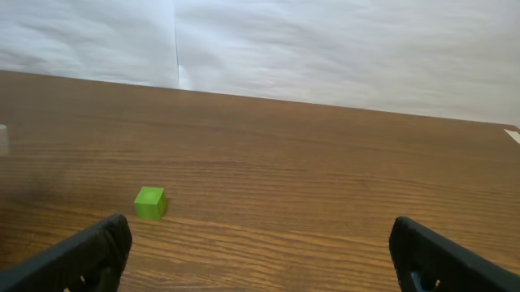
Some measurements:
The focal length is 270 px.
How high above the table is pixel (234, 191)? 0.0 centimetres
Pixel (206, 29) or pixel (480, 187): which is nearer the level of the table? pixel (480, 187)
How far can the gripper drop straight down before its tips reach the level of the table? 16.9 centimetres
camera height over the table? 24.9 centimetres
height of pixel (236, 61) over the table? 8.0 centimetres
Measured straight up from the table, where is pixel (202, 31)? 13.6 centimetres
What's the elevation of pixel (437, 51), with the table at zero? 14.7 centimetres
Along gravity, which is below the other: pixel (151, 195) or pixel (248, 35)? pixel (151, 195)
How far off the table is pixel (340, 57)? 11.3 centimetres
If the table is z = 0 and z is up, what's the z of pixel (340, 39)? 14.9 centimetres
